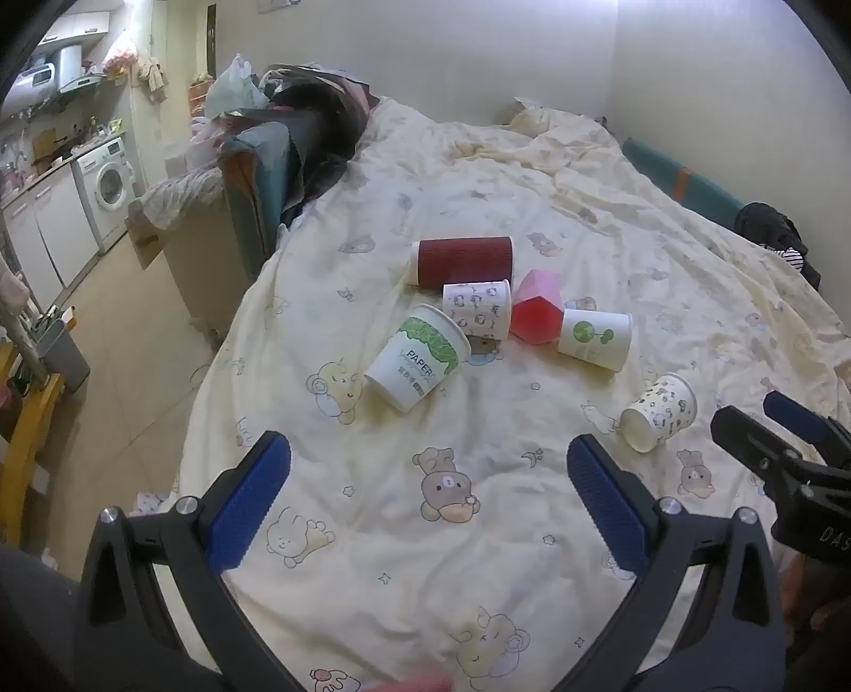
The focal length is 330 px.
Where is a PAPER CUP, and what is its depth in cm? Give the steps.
Location: (430, 344)
Endpoints: (380, 393), (452, 321)
Size in pixels = √((452 - 380)² + (393 - 321)²) = 102 px
Actual size ≈ 8.8 cm
Depth = focal length · actual size / size in pixels = 330 · 8.8 / 102 = 28.5 cm
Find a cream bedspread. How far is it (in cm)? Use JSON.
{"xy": [361, 592], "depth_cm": 17.0}
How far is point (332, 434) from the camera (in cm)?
27.3
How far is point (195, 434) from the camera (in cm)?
25.0
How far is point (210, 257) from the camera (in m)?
0.688
